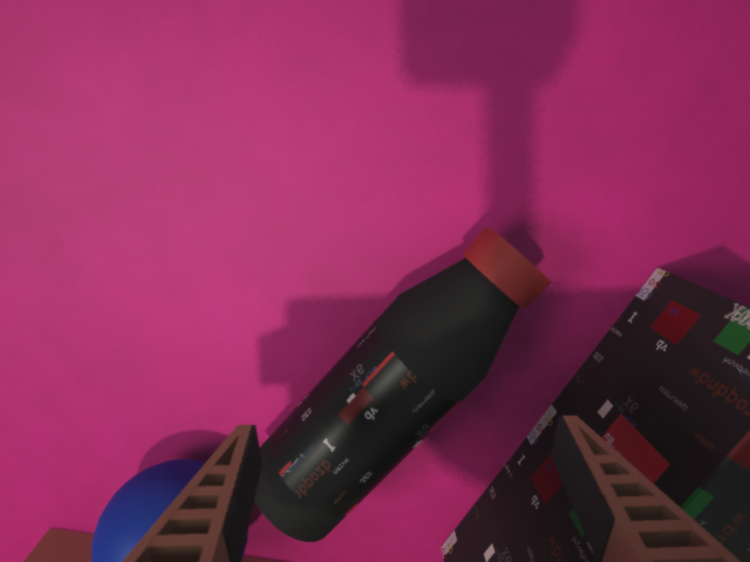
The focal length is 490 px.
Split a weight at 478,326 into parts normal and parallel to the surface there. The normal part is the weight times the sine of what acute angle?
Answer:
71°
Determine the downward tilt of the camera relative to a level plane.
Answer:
74°
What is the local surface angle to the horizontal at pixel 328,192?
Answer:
0°
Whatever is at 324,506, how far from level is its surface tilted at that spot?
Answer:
11°
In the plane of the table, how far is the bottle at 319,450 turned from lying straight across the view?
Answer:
49°
